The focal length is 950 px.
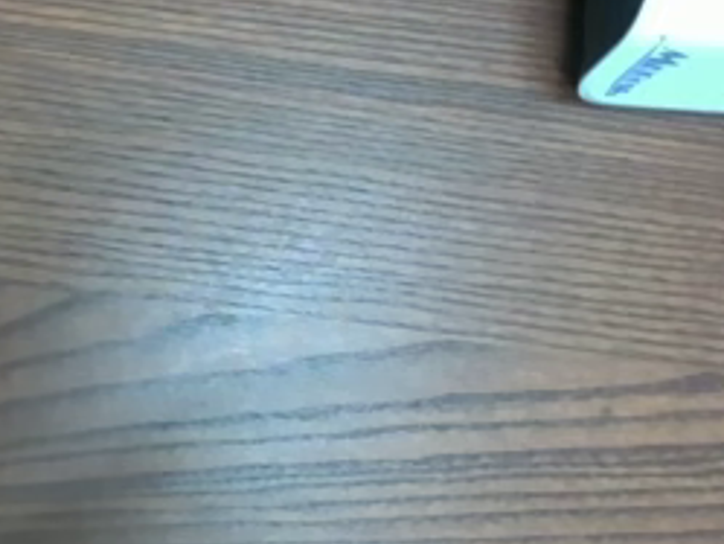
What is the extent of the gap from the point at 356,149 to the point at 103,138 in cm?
9.0

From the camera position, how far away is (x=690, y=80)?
35.0 cm

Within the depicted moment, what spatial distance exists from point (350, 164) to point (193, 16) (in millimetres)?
76

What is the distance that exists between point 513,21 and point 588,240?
0.08 metres

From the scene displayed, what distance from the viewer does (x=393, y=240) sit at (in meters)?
0.35

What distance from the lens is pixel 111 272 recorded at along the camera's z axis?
317 mm

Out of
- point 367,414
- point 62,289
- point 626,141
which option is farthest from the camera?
point 626,141

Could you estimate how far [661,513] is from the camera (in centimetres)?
36.3

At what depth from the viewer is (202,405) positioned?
12.63 inches

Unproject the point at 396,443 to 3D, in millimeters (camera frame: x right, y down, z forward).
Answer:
(11, 61, 339)

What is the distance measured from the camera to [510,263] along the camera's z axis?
1.174ft

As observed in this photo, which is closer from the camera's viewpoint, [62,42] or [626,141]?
[62,42]

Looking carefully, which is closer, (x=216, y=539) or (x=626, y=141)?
(x=216, y=539)

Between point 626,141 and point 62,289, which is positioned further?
point 626,141

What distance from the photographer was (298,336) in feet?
1.09

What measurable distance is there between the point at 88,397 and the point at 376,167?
5.12 inches

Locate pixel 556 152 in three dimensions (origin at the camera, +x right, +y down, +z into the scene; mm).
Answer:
(68, -42, 368)

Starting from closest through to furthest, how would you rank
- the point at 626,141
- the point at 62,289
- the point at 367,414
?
the point at 62,289, the point at 367,414, the point at 626,141

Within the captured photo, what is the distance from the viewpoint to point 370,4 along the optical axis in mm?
354

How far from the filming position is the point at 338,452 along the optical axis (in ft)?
1.09

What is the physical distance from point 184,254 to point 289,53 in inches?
3.20

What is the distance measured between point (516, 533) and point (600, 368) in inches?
2.65

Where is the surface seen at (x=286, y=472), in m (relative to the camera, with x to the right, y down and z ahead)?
(-0.027, 0.070, 0.326)
